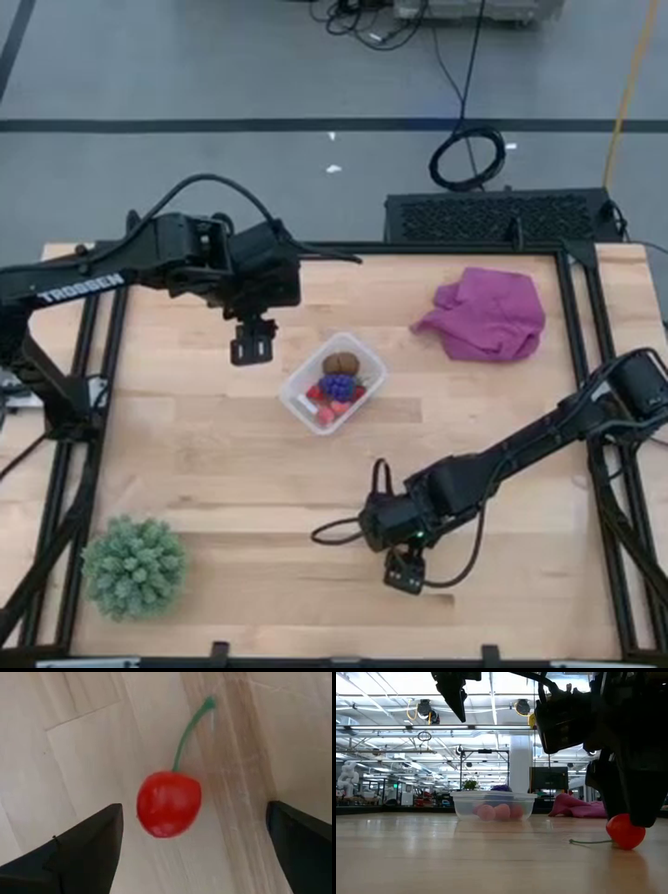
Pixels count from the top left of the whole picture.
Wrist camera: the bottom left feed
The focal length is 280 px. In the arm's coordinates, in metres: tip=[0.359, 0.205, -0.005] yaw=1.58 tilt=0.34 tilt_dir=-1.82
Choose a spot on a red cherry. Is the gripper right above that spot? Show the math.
Red cherry: at (167, 803)
Where the gripper would land: (195, 813)
Error right in the image: about -0.007 m
Error up in the image: about 0.009 m
Image right, in the arm's axes = (cos(yaw), sin(yaw)) = (cos(1.58), sin(1.58)) = (-0.009, 1.000)
Image up, in the arm's axes = (-sin(yaw), cos(yaw)) = (-1.000, -0.009)
Move = error right * image right + error up * image up = -0.007 * (-0.009, 1.000) + 0.009 * (-1.000, -0.009) = (-0.009, -0.007) m
Target = tip + move = (0.359, 0.205) + (-0.009, -0.007) = (0.350, 0.198) m
Distance to move = sqrt((-0.009)^2 + (-0.007)^2) = 0.011 m
Lined up (within 0.02 m)? 0.011 < 0.02, so yes
